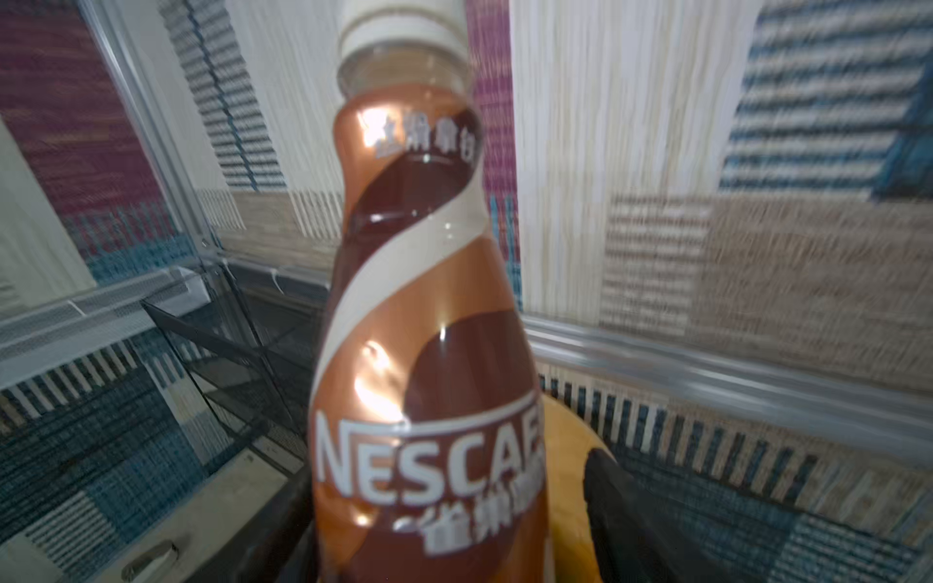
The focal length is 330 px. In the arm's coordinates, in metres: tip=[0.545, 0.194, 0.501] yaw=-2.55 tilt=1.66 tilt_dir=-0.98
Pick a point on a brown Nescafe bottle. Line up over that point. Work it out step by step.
Brown Nescafe bottle: pixel (429, 302)
Spot straight below the gripper: (457, 475)
Offset right in the picture ≈ -0.001 m
Offset up in the picture ≈ -0.009 m (measured parallel to the ground, though from here the point appears above the landing spot)
Picture right, in the arm's axes = (cos(yaw), sin(yaw)) = (cos(-2.55), sin(-2.55)) = (-0.830, -0.558)
Picture up, in the arm's axes = (-sin(yaw), cos(yaw)) = (0.558, -0.830)
Move = offset right · picture right + offset up · picture up = -0.001 · (-0.830, -0.558) + (-0.009) · (0.558, -0.830) = (-0.004, 0.008) m
Target = tip + move = (0.545, 0.194) + (-0.004, 0.008) = (0.541, 0.202) m
Length of the move = √((-0.004)² + 0.008²) = 0.009 m
Lined up before moving (within 0.02 m)? 0.009 < 0.02, so yes
